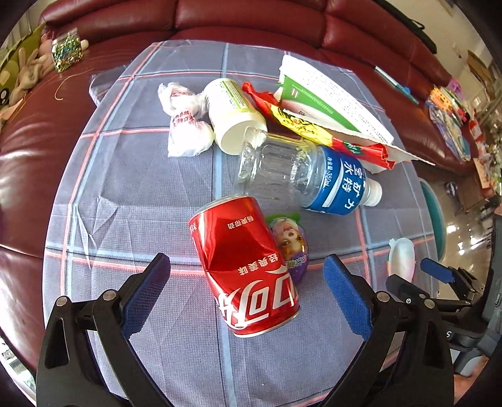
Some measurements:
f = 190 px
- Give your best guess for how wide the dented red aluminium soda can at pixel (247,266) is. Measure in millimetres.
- roughly 52 millimetres
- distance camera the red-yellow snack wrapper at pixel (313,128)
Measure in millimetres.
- roughly 142 millimetres
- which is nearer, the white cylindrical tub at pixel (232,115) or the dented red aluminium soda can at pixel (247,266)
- the dented red aluminium soda can
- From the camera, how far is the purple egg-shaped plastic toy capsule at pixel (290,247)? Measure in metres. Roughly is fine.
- roughly 0.15 metres
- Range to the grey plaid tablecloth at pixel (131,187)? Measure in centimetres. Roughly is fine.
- roughly 18 centimetres
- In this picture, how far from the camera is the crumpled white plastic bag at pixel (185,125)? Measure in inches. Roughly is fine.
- roughly 7 inches
